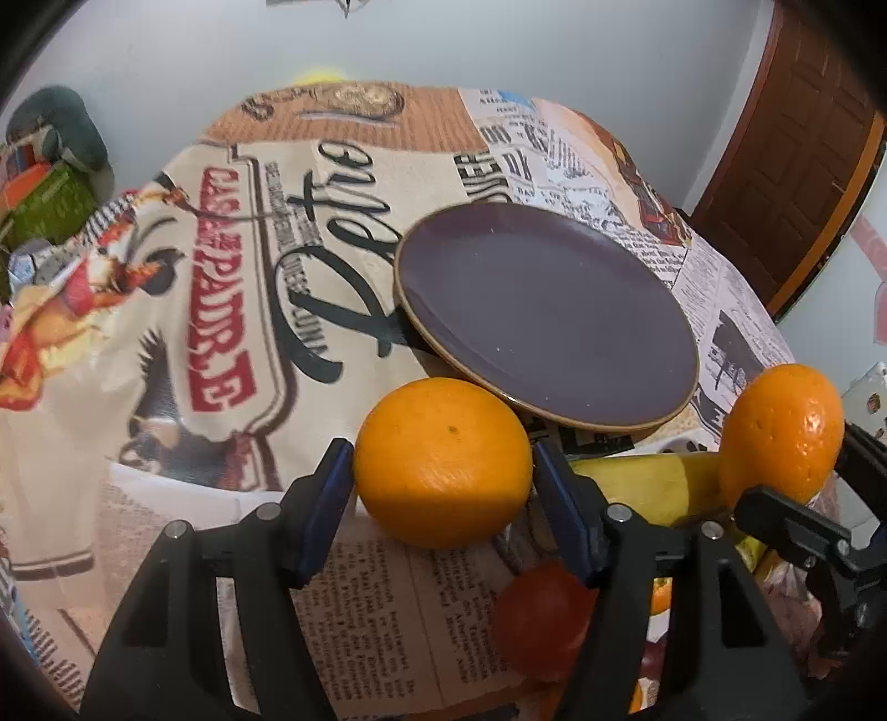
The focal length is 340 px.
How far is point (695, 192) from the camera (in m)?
1.519
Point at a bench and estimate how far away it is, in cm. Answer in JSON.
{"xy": [167, 333], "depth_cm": 13.7}
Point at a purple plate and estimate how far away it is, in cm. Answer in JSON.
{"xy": [546, 316], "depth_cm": 19.3}
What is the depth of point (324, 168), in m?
0.272
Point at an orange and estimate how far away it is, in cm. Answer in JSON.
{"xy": [442, 462], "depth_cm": 9.5}
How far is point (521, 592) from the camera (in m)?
0.089
